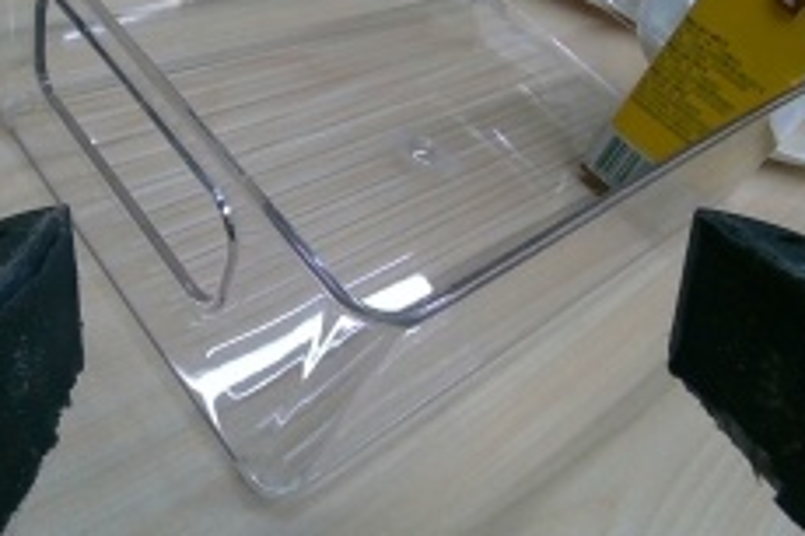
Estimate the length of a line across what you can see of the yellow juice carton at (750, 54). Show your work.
Real span ≈ 4.0 cm
Edges: (693, 2), (789, 89)
Span in pixels = √((789 − 693)² + (89 − 2)²) = 130 px
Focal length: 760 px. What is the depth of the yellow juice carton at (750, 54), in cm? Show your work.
Depth = focal length × real span / span in pixels = 760 × 4.0 / 130 = 23.4 cm
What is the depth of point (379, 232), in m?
0.255
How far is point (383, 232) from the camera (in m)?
0.255
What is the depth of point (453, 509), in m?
0.194
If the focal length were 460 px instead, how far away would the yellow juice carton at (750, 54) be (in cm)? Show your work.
Depth = focal length × real span / span in pixels = 460 × 4.0 / 130 = 14.2 cm
